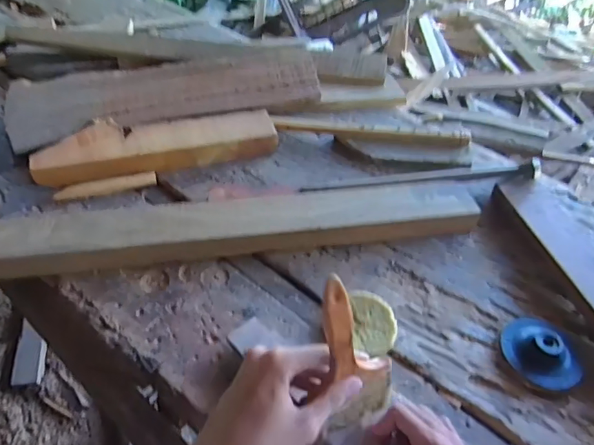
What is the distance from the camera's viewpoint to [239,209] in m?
0.63

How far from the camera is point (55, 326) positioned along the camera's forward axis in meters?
0.57

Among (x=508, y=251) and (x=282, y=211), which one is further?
(x=508, y=251)

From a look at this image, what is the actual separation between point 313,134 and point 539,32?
1972 mm

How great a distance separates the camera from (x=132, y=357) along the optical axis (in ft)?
1.62

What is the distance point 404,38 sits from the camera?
6.106 feet

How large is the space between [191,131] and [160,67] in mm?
204

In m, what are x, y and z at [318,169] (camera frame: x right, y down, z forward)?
(0.034, -0.087, 0.746)

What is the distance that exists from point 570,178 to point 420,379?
1197mm

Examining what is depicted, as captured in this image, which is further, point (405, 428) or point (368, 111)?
point (368, 111)

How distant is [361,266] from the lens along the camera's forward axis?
1.988 feet

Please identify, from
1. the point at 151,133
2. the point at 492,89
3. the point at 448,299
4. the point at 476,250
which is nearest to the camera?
the point at 448,299

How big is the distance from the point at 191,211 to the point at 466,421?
0.41 m

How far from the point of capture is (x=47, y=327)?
59.0cm

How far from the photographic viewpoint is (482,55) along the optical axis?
182.7 centimetres

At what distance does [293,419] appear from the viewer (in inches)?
13.64

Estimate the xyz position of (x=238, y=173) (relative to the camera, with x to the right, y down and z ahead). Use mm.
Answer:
(-94, -77, 730)

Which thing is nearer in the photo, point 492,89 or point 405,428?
point 405,428

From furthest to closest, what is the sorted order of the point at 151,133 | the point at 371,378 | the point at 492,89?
the point at 492,89 > the point at 151,133 > the point at 371,378

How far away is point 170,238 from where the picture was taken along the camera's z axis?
56.8cm

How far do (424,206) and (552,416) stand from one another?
288 mm

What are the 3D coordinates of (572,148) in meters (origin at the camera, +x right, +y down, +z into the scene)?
(0.868, -0.234, 1.445)

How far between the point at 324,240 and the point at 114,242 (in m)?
0.26
